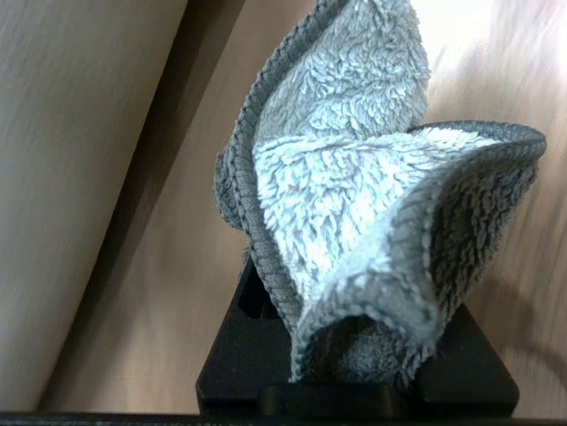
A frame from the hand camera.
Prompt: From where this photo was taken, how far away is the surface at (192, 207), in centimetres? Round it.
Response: 28 cm

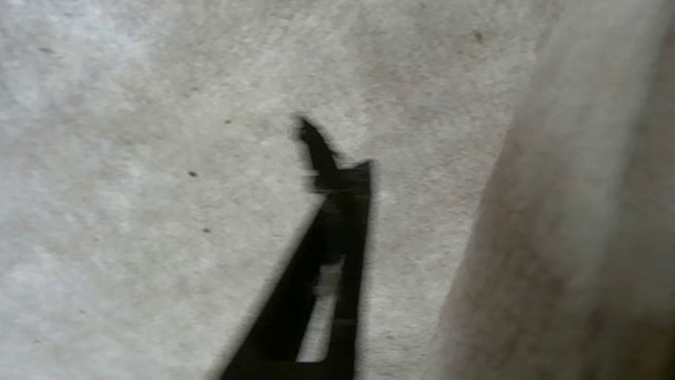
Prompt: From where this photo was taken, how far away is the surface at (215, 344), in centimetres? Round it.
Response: 52 cm

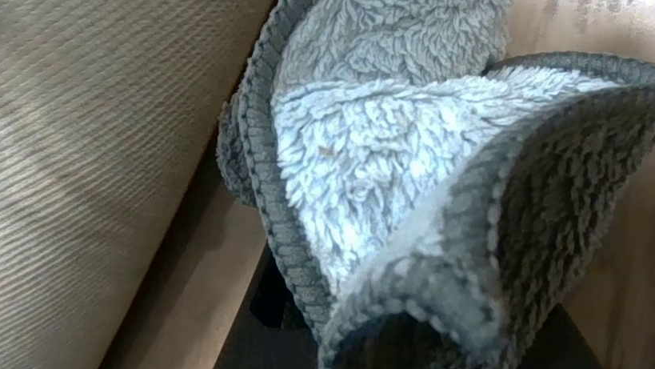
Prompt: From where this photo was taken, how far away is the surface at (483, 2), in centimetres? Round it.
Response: 12 cm

